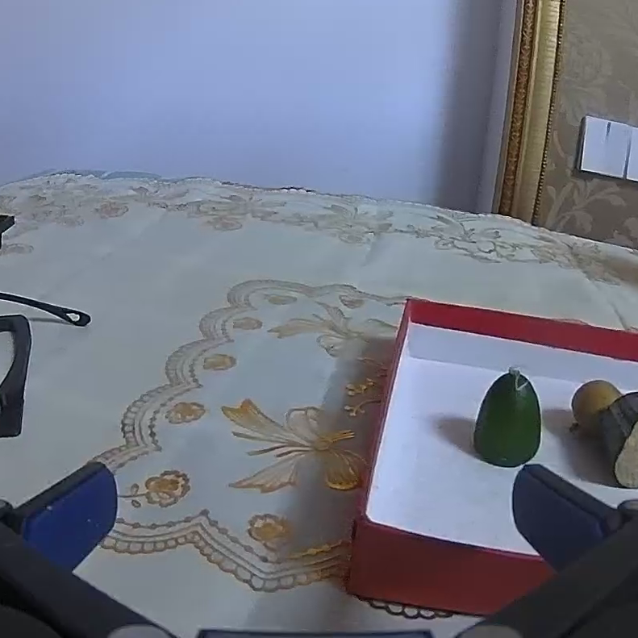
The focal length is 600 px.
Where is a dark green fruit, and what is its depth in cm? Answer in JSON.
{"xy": [505, 436], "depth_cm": 24.6}
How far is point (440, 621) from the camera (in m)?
0.173
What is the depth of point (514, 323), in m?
0.326
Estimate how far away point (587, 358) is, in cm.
32.0
